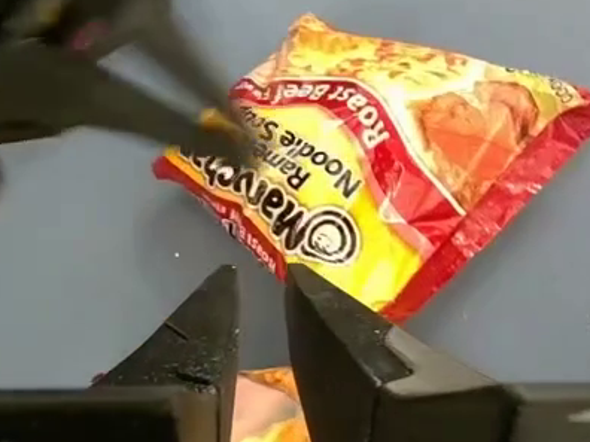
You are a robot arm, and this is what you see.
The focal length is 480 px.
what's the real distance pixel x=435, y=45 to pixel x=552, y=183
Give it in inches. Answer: 3.4 in.
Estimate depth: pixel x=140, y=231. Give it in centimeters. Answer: 24.9 cm.
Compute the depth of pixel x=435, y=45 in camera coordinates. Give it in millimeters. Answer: 233 mm.
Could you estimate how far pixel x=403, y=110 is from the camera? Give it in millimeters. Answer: 169 mm.
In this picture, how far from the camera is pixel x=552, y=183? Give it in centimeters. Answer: 18.9 cm.
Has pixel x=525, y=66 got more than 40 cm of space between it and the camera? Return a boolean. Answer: False
